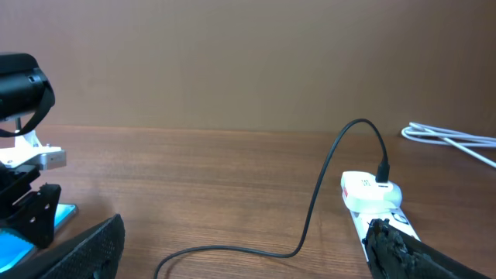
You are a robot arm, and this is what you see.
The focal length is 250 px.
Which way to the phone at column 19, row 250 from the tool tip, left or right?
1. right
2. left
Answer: 2. left
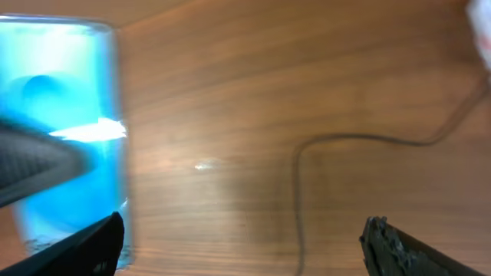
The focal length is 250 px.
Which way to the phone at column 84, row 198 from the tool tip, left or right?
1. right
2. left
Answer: 2. left
